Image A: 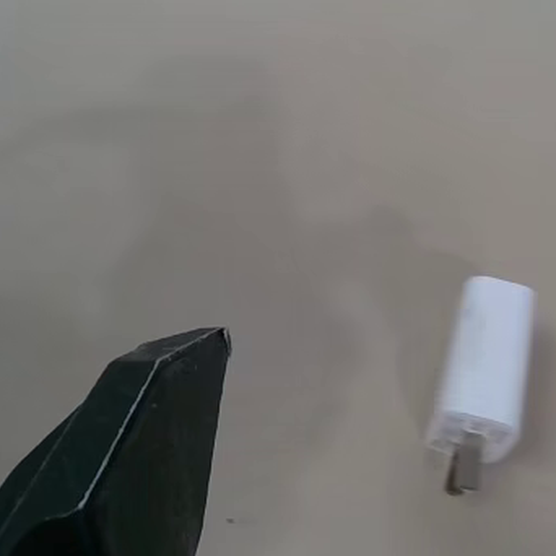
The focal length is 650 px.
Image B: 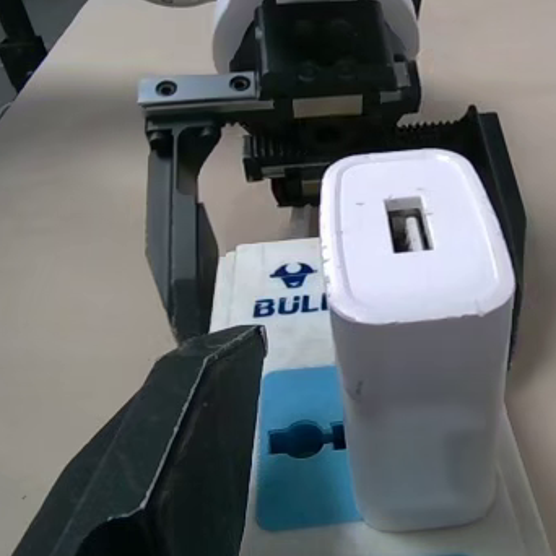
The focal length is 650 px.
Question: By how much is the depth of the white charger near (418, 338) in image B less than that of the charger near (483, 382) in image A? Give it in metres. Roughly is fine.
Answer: 0.09 m

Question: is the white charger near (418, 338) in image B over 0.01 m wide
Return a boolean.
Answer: True

